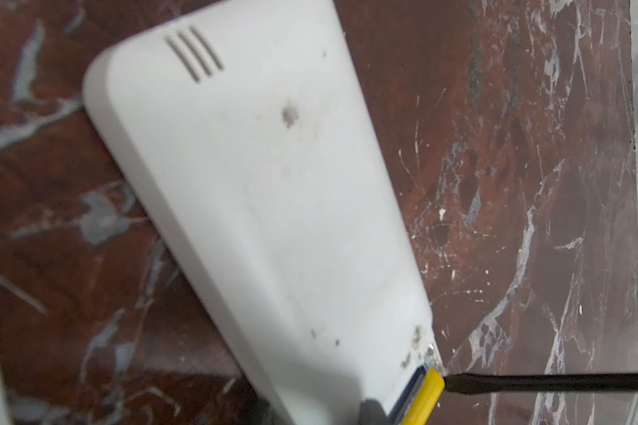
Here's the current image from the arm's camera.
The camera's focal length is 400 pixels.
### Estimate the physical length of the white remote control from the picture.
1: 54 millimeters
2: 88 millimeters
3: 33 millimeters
2

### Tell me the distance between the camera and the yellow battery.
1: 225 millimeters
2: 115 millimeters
2

